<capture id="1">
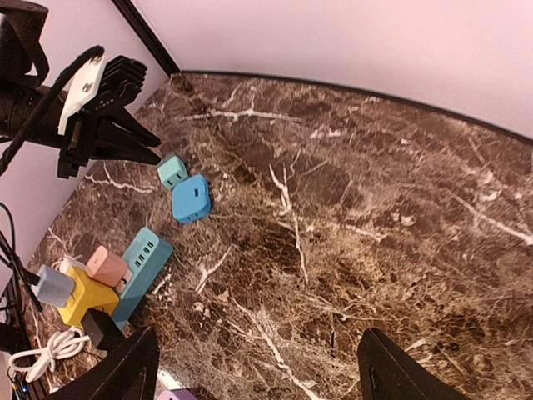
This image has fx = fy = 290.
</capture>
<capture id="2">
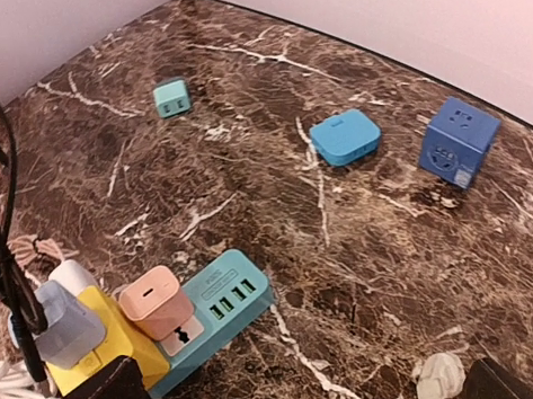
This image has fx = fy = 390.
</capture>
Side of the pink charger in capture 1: left.
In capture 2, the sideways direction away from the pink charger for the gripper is right.
